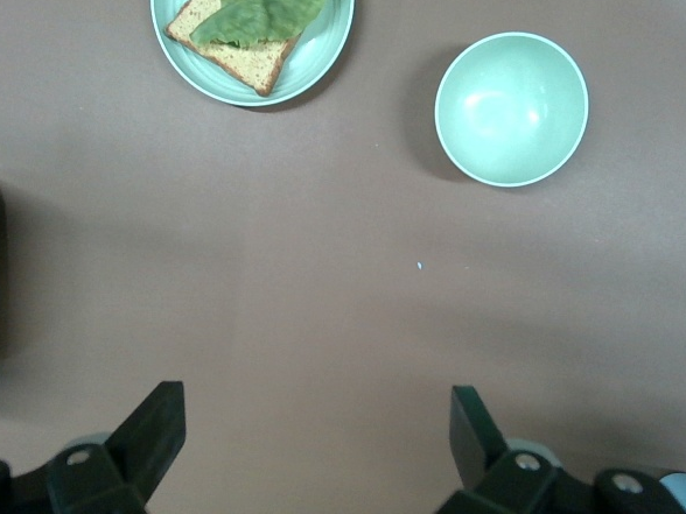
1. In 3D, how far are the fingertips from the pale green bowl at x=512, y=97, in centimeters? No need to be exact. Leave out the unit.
38
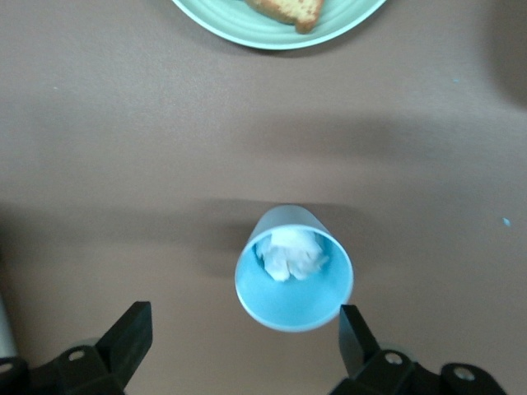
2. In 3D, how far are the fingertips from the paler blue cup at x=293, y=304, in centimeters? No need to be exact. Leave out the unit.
8
